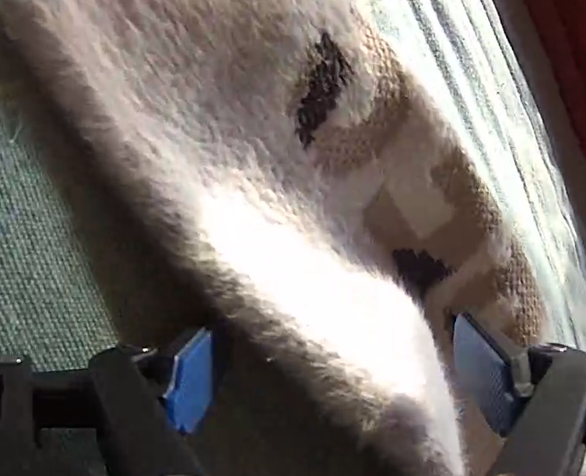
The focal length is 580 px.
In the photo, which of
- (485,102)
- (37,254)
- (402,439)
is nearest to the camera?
(37,254)

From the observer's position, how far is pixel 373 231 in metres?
0.192

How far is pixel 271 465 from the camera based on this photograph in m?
0.145

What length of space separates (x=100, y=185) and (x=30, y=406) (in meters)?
0.065

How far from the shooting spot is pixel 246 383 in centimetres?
14.4

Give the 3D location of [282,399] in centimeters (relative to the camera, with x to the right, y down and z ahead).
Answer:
(-0.3, 4.3, 15.1)

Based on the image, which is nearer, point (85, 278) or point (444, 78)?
point (85, 278)

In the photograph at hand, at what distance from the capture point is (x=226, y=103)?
15.7 cm

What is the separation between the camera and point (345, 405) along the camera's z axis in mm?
138

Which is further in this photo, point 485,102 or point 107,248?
point 485,102

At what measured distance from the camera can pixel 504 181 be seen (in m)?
0.339

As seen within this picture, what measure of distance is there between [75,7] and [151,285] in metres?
0.071

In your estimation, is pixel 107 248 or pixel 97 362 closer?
pixel 97 362

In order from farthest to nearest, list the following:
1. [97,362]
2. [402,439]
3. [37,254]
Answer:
[402,439] > [37,254] > [97,362]

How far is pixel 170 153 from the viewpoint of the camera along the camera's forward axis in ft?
0.459

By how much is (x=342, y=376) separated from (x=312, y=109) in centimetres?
8.3

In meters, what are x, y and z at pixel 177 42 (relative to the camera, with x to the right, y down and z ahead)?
(-0.032, -0.052, 0.148)

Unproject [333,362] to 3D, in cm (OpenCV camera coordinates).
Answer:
(0.9, 3.0, 13.6)

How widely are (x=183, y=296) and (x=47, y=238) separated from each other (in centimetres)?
3.6

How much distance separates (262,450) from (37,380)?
73 millimetres

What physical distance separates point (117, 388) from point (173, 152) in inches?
2.79

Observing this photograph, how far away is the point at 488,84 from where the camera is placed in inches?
14.00

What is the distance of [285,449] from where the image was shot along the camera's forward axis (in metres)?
0.149
